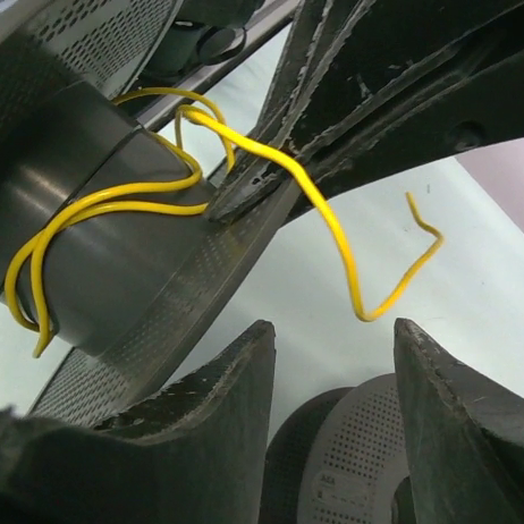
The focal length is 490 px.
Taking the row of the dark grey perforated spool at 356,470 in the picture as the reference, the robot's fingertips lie above it.
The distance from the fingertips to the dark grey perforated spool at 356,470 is 204 mm.
